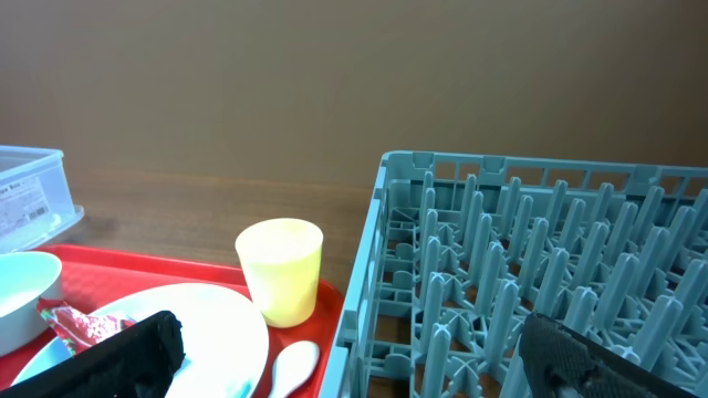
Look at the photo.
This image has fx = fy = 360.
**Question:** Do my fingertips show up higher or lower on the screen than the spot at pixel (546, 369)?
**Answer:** In the image, the fingertips appear higher than the spot at pixel (546, 369).

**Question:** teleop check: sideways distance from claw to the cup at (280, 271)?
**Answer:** 5.9 cm to the left, more or less.

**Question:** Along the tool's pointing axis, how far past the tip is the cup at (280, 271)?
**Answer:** 17.2 cm along the approach axis.

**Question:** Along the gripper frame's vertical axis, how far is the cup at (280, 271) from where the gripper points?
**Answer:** It's 10.7 cm down.

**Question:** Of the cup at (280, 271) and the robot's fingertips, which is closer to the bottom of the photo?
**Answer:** The robot's fingertips are closer to the bottom edge than the cup at (280, 271).

